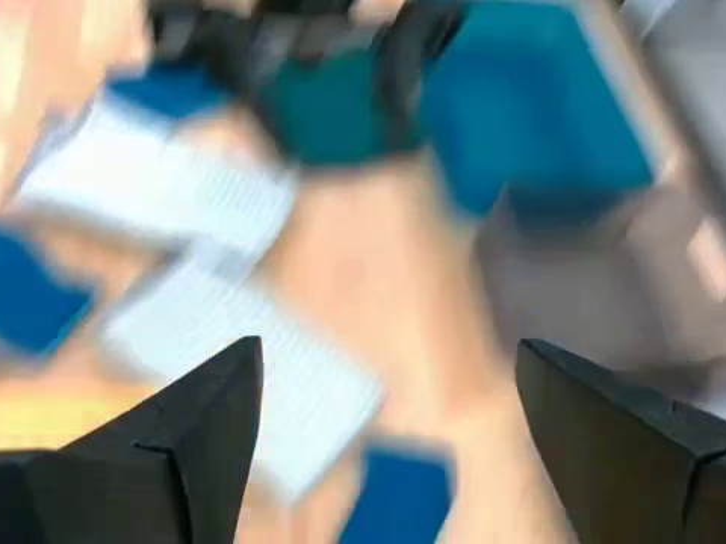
Estimate depth: the surface at (x=307, y=234).
(A) 16 inches (B) 8 inches (C) 4 inches (D) 2 inches
Answer: A
Estimate the distance that separates the surface at (x=598, y=514) and the surface at (x=307, y=234).
(A) 14 inches (B) 8 inches
Answer: A
Would you say the surface at (x=425, y=336) lies more than 40 inches from where the camera is?
(A) No (B) Yes
Answer: A
I want to know how far the surface at (x=598, y=514) is from the camera.
(A) 5 inches (B) 3 inches (C) 8 inches
Answer: B
